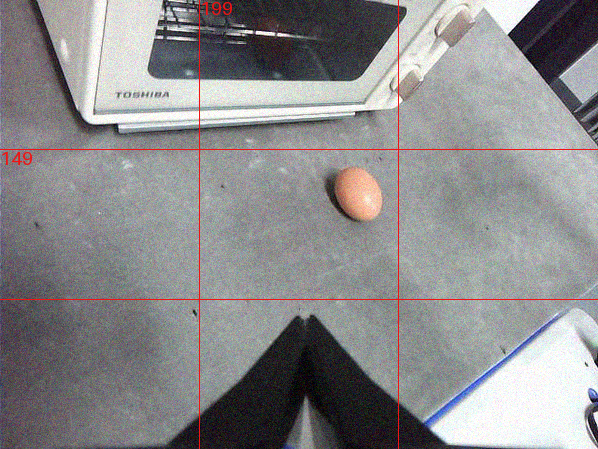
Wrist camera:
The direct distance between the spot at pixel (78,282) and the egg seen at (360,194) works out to 26.1 centimetres.
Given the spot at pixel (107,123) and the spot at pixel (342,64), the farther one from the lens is the spot at pixel (342,64).
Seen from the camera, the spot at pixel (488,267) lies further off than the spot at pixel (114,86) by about 19.6 centimetres.
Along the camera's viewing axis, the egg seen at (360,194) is 42.9 centimetres out.
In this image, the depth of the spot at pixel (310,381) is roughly 10.9 centimetres.
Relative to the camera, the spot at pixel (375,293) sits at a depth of 40.8 centimetres.
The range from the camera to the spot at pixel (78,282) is 29.2 centimetres.
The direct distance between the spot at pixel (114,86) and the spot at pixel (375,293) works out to 28.2 centimetres.
